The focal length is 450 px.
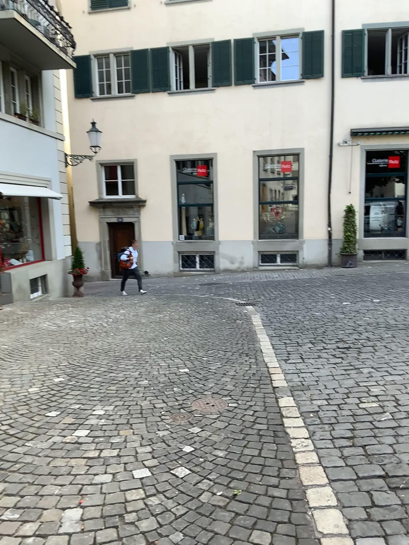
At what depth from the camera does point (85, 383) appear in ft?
14.2

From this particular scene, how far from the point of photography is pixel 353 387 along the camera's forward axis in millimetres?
3963

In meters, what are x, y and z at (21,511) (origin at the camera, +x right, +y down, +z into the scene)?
(-0.94, 1.22, 2.31)

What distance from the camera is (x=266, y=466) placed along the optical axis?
273 centimetres

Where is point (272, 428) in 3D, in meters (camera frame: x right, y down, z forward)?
(0.48, 1.13, 3.26)

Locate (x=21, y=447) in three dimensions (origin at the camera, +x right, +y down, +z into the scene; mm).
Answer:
(-1234, 1182, 3039)

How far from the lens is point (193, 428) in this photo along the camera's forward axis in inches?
129

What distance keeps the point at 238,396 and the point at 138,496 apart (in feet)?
5.36

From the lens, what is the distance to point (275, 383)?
420 cm

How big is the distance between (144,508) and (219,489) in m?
0.42

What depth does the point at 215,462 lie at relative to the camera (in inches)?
110

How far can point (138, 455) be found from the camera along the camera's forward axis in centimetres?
287

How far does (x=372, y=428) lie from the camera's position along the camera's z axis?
124 inches

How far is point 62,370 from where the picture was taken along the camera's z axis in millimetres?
4742
